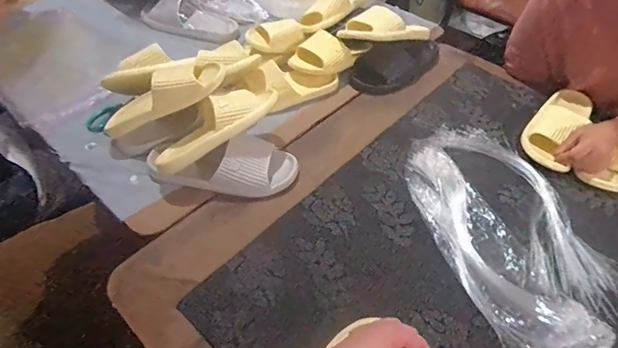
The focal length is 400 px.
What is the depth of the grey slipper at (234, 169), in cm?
72.7
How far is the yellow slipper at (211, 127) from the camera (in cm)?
71.9
